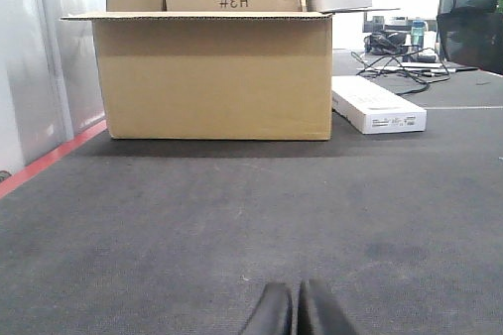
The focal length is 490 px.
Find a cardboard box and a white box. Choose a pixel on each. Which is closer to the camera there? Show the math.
Cardboard box: pixel (225, 74), depth ≈ 94.2 cm
White box: pixel (371, 108), depth ≈ 108.2 cm
Compare the depths: 94.2 < 108.2
Closer: cardboard box
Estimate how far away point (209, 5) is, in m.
0.933
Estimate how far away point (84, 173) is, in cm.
80.5
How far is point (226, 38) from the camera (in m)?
0.909
